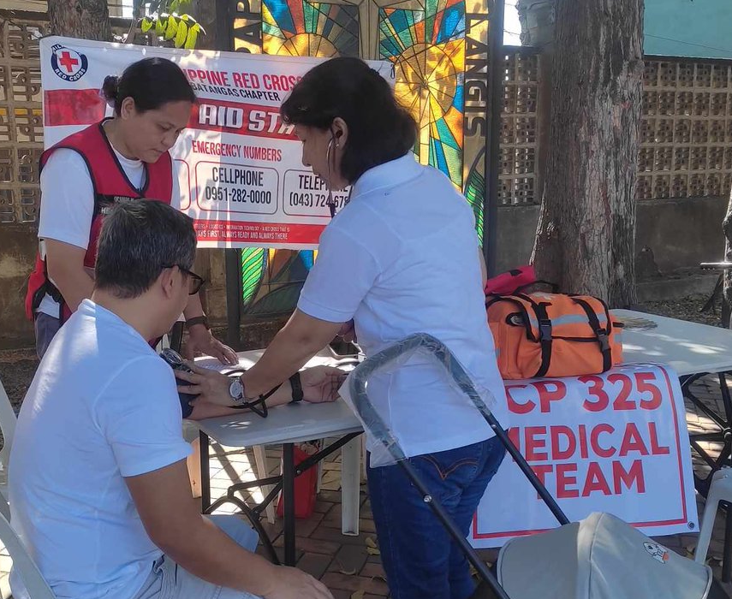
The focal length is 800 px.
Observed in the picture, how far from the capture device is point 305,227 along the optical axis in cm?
483

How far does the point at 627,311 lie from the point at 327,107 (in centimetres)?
248

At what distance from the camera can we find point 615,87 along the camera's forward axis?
4.37 metres

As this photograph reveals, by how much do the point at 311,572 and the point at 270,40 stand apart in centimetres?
331

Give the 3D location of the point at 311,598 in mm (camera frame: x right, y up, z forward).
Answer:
(-120, -651, 1730)

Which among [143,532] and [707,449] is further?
[707,449]

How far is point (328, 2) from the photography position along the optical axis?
5233 mm

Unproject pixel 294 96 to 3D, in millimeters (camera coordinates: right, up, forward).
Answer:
(-177, 506, 1972)

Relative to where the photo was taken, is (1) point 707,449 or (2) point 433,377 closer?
(2) point 433,377

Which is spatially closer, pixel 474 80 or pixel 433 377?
pixel 433 377

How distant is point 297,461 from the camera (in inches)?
142

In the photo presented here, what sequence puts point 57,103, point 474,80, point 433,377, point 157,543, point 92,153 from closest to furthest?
point 157,543
point 433,377
point 92,153
point 57,103
point 474,80

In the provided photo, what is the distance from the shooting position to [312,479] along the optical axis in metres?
3.68

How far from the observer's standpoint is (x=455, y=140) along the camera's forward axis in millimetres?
5555

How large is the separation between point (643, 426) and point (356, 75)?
1.72 m

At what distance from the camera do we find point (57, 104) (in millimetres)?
3916

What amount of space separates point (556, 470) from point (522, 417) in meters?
0.23

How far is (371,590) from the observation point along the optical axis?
10.1 ft

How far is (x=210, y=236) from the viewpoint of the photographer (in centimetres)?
453

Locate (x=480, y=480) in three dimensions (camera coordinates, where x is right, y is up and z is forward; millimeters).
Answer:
(294, -467, 2072)

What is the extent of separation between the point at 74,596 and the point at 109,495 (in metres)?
0.24

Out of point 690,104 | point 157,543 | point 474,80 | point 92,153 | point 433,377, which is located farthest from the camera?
point 690,104

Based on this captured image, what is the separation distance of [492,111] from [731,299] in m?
2.34
